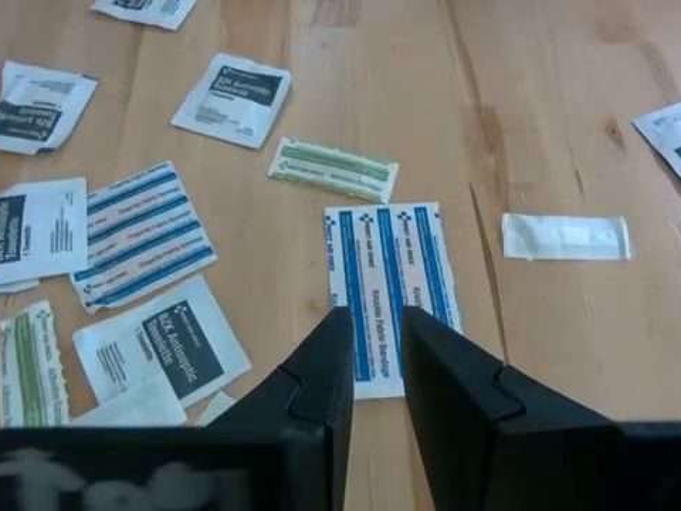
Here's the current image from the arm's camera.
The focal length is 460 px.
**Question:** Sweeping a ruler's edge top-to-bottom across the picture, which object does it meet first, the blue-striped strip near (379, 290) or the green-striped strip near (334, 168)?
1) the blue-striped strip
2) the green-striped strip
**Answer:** 2

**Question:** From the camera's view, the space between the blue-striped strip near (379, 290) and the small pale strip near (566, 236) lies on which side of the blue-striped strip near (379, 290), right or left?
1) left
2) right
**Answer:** 2

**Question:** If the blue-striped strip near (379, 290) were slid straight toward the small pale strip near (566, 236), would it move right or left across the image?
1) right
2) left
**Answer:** 1

